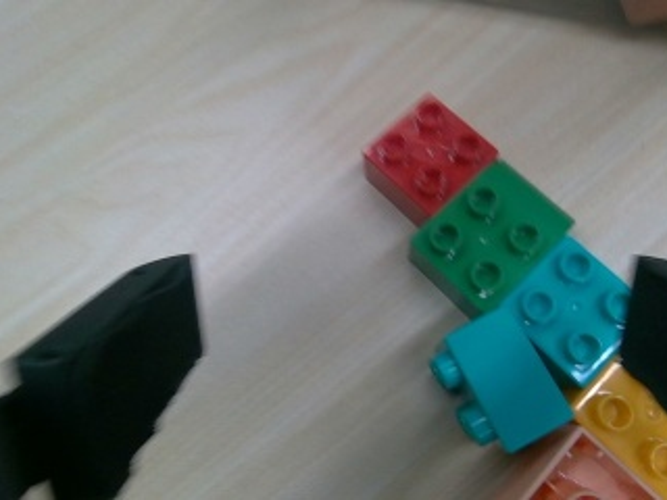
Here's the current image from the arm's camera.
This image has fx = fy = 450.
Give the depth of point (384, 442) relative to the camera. 13.8 centimeters
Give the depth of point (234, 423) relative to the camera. 14.6 centimeters
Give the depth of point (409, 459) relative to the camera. 13.5 centimeters
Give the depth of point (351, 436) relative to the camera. 14.0 centimeters
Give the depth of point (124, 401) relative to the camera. 6.8 centimeters
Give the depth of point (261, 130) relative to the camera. 17.6 centimeters
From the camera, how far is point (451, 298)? 14.4 centimeters
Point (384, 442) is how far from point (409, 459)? 0.9 centimeters
